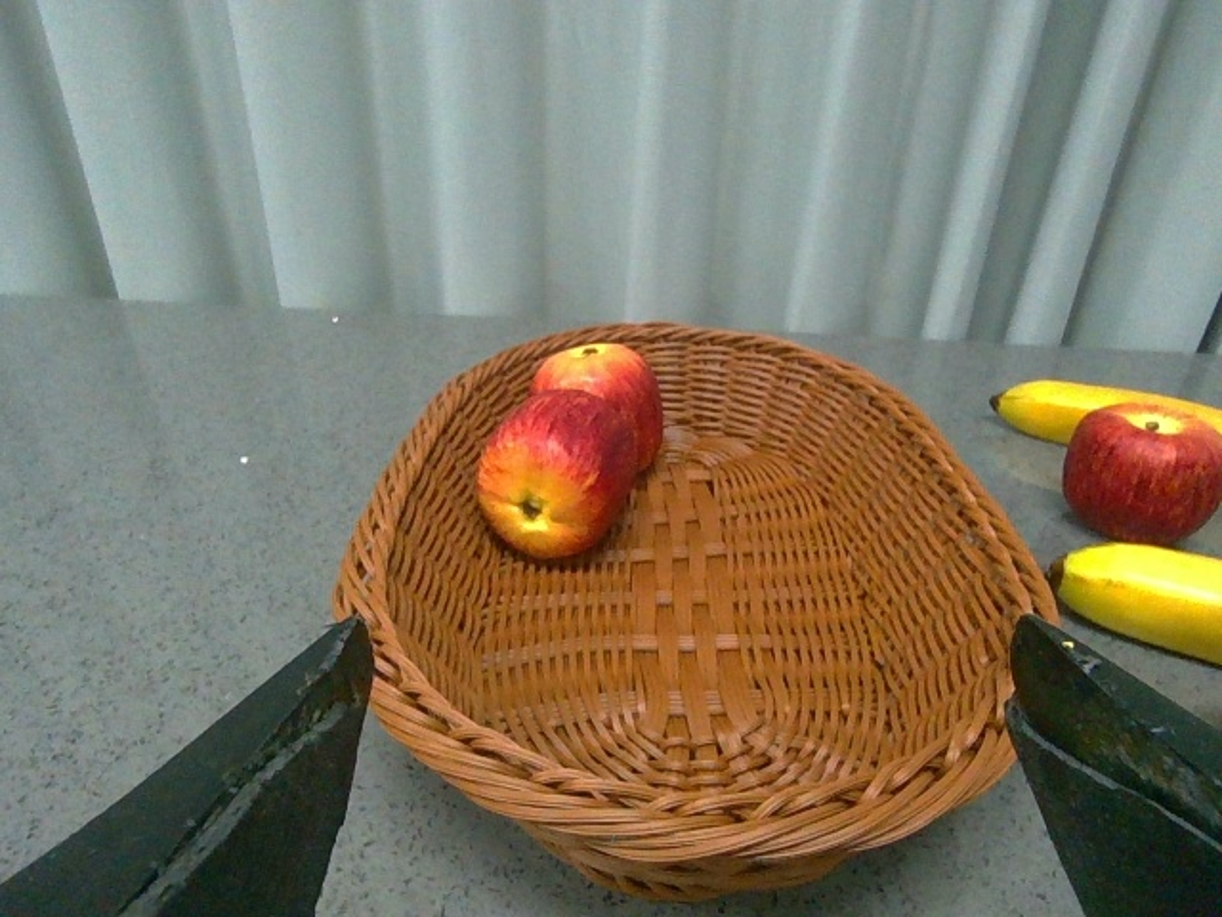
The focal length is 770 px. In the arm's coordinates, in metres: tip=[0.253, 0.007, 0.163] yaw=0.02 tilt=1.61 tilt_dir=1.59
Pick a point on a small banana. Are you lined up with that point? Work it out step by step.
Small banana: pixel (1152, 593)
Going straight down, the gripper lands: below the image
Gap right in the image ≈ 0.221 m
Gap up in the image ≈ 0.174 m
Image right, in the arm's axes = (cos(yaw), sin(yaw)) = (cos(0.02), sin(0.02)) = (1.000, 0.020)
Image up, in the arm's axes = (-sin(yaw), cos(yaw)) = (-0.020, 1.000)
Move = gap right × image right + gap up × image up = 0.221 × (1.000, 0.020) + 0.174 × (-0.020, 1.000) = (0.218, 0.178) m
New position = tip + move = (0.253, 0.007) + (0.218, 0.178) = (0.471, 0.185) m
Distance to move = √(0.218² + 0.178²) = 0.281 m
Lined up (within 0.02 m)? 0.281 ≥ 0.02, so no
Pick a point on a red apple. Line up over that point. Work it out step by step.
Red apple: pixel (608, 371)
Going straight down, the gripper lands: below the image
Gap right in the image ≈ -0.007 m
Gap up in the image ≈ 0.267 m
Image right, in the arm's axes = (cos(yaw), sin(yaw)) = (cos(0.02), sin(0.02)) = (1.000, 0.020)
Image up, in the arm's axes = (-sin(yaw), cos(yaw)) = (-0.020, 1.000)
Move = gap right × image right + gap up × image up = -0.007 × (1.000, 0.020) + 0.267 × (-0.020, 1.000) = (-0.012, 0.267) m
New position = tip + move = (0.253, 0.007) + (-0.012, 0.267) = (0.241, 0.274) m
Distance to move = √((-0.012)² + 0.267²) = 0.267 m
Lined up before moving (within 0.02 m)? 0.267 ≥ 0.02, so no
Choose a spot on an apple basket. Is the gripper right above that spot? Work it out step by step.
Apple basket: pixel (732, 698)
Going straight down, the gripper lands: below the image
Gap right in the image ≈ 0.039 m
Gap up in the image ≈ 0.124 m
Image right, in the arm's axes = (cos(yaw), sin(yaw)) = (cos(0.02), sin(0.02)) = (1.000, 0.020)
Image up, in the arm's axes = (-sin(yaw), cos(yaw)) = (-0.020, 1.000)
Move = gap right × image right + gap up × image up = 0.039 × (1.000, 0.020) + 0.124 × (-0.020, 1.000) = (0.037, 0.125) m
New position = tip + move = (0.253, 0.007) + (0.037, 0.125) = (0.290, 0.132) m
Distance to move = √(0.037² + 0.125²) = 0.130 m
Lined up (within 0.02 m)? 0.130 ≥ 0.02, so no
